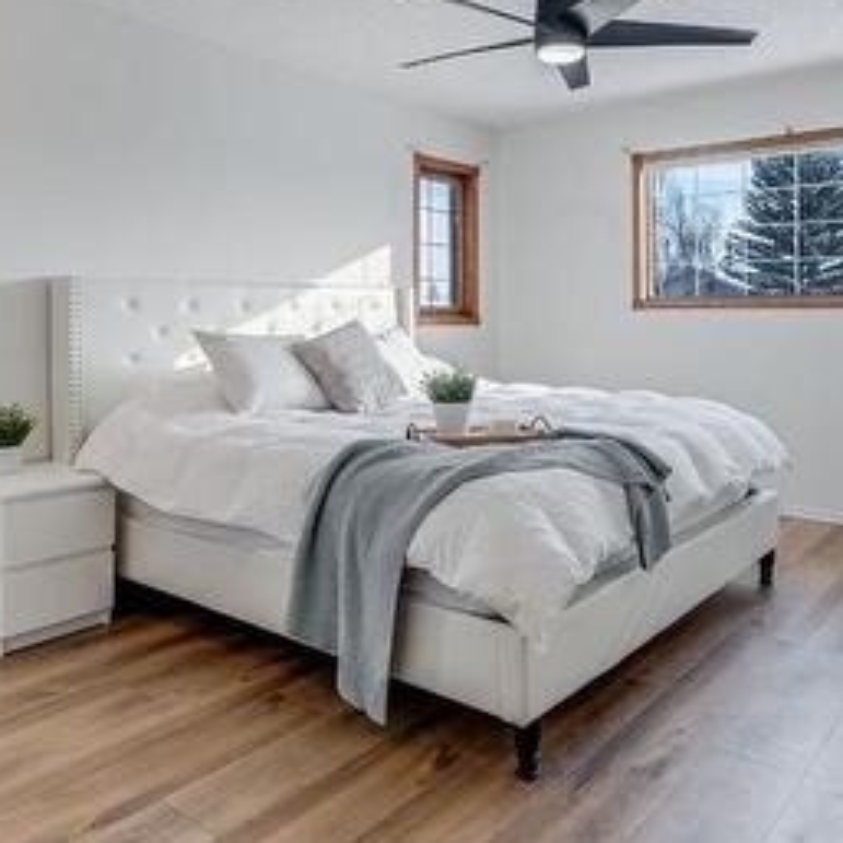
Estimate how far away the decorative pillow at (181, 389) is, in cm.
355.2
